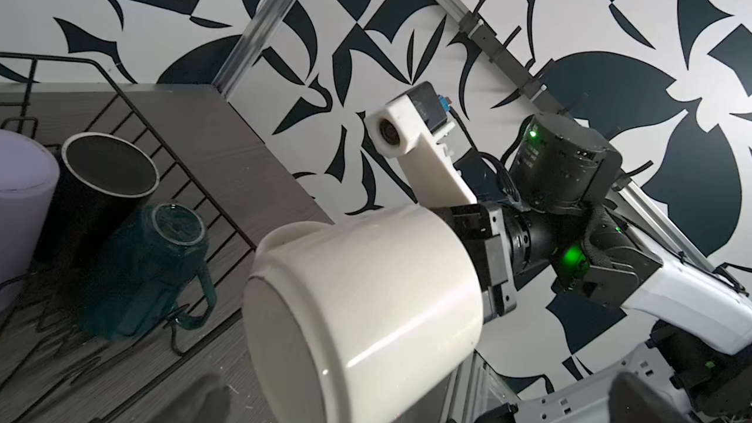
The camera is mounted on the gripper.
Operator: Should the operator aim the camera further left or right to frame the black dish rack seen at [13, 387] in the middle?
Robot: left
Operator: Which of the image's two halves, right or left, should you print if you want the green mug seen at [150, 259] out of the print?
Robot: right
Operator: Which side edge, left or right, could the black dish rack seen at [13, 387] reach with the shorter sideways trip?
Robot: left
